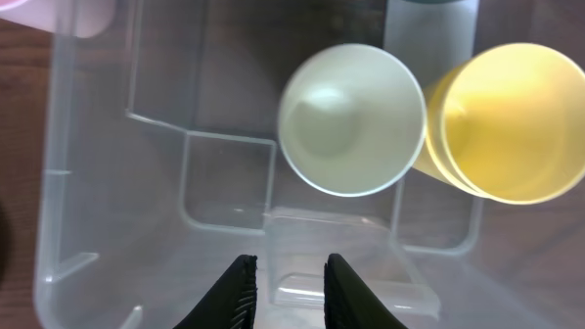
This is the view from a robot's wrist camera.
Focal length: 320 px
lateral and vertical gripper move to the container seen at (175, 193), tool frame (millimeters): 86 left; 63 down
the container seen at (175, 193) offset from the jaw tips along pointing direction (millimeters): 143
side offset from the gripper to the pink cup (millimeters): 134 left
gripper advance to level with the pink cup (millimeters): 109
